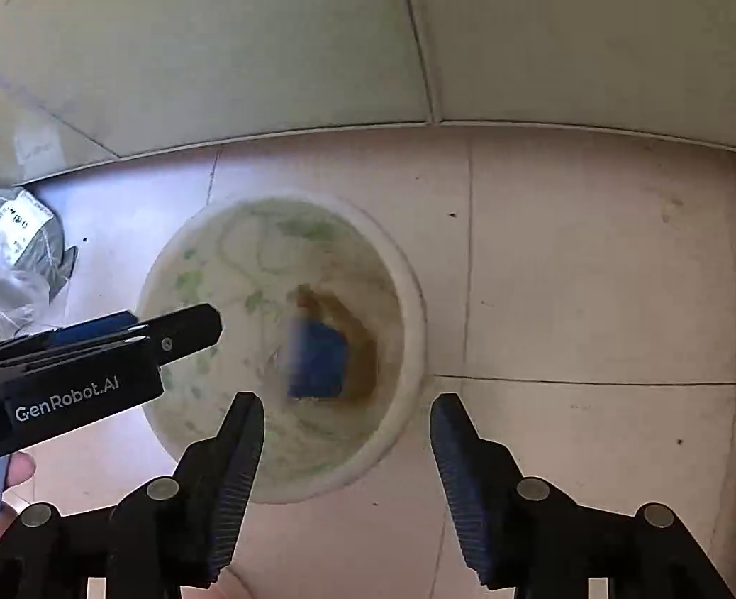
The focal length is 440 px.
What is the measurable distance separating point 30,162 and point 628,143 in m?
0.589

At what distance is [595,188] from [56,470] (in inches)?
27.80

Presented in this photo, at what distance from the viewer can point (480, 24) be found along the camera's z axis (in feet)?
0.594

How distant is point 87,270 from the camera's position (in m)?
0.464

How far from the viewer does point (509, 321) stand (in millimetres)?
338

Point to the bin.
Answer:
(416, 318)

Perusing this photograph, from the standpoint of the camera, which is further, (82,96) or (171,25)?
(82,96)

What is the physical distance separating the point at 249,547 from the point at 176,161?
0.421 metres

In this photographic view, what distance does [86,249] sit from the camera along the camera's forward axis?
18.38 inches

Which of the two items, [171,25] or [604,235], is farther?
[604,235]

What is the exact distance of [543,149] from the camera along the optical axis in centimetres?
33.3

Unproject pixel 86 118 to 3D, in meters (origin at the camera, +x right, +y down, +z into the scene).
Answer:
(-0.225, -0.147, 0.276)

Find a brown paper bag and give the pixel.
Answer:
[359,326]

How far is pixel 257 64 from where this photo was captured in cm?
22.7

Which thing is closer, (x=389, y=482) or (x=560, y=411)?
(x=560, y=411)

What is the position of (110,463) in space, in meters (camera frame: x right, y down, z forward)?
(-0.304, 0.197, 0.428)

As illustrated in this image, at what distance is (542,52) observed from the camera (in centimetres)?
19.4

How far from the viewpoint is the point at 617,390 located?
0.310 meters

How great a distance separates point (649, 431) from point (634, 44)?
0.958 feet
